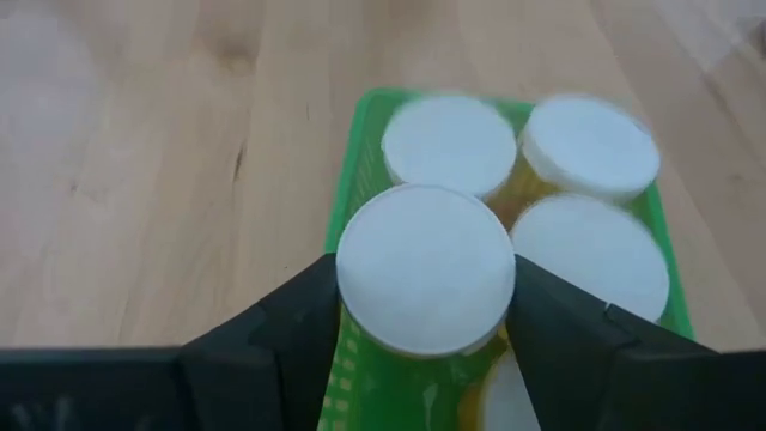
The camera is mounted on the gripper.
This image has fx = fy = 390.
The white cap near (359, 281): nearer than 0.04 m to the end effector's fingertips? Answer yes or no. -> yes
